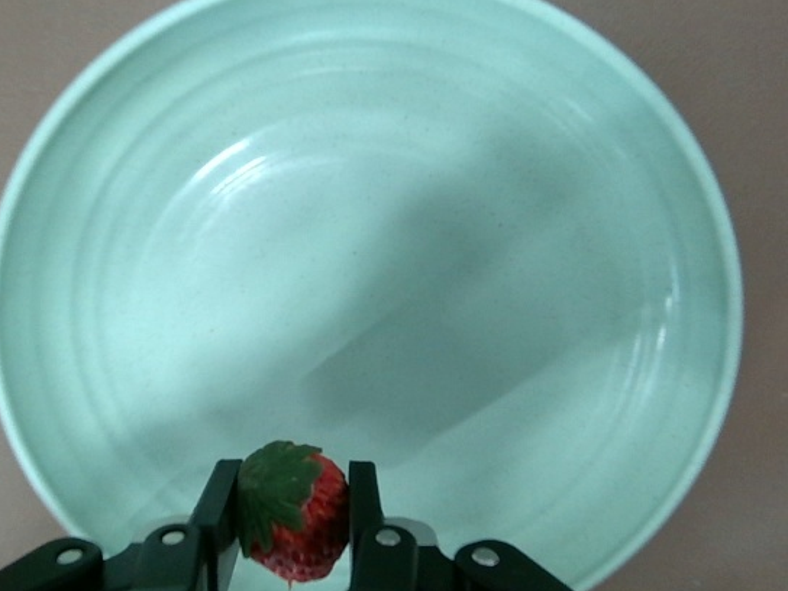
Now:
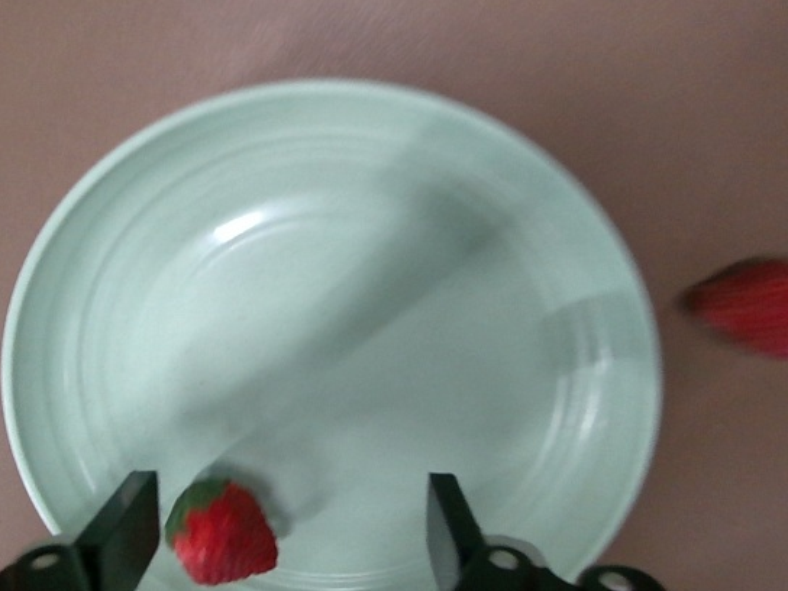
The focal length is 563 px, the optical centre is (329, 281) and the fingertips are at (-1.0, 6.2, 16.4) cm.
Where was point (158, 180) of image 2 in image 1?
[170, 87]
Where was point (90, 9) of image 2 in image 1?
out of view
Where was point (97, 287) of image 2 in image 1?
[96, 217]
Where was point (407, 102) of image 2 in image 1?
out of view
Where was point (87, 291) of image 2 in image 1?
[84, 222]
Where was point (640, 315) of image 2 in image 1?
[734, 293]
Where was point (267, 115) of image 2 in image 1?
[304, 7]
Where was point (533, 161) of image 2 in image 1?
[628, 84]
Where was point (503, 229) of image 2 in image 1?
[588, 176]
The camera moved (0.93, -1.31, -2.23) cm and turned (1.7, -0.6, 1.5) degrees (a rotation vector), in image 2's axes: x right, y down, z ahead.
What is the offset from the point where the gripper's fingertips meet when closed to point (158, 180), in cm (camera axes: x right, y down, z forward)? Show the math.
In image 1: (170, 87)
Lens distortion: small
With the camera's turn undone = (170, 87) rotated by (-1.7, 0.6, -1.5) degrees = (173, 110)
Shift in y = 110 − 180 = -70 px
Pixels from centre = 110 − 281 = -171 px
Depth = (focal length × move down − pixels from centre × move ahead) / shift = (563 × (-1.31) − (-171) × (-2.23)) / (-70) = (-737.53 − 381.33) / (-70) = -1118.86 / (-70) = 16.0 cm
Right of the camera = (x − centre x) × depth / focal length = (158 − 329) × 16.0 / 563 = -4.9 cm
Down from the camera = (y − centre y) × depth / focal length = (180 − 281) × 16.0 / 563 = -2.9 cm
Offset = (right, down, depth) − fingertips = (-4.9, -2.9, 16.0) − (-1.0, 6.2, 16.4) = (-3.9, -9.1, -0.4) cm
Between the fingers? no
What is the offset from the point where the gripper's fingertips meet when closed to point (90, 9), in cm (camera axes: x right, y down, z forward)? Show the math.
In image 1: out of view, so can't triangulate
Depth ≈ 16.2 cm
Right of the camera = (x − centre x) × depth / focal length = (90 − 329) × 16.2 / 563 = -6.9 cm
Down from the camera = (y − centre y) × depth / focal length = (9 − 281) × 16.2 / 563 = -7.8 cm
Offset = (right, down, depth) − fingertips = (-6.9, -7.8, 16.2) − (-1.0, 6.2, 16.4) = (-5.9, -14.0, -0.2) cm
Between the fingers? no
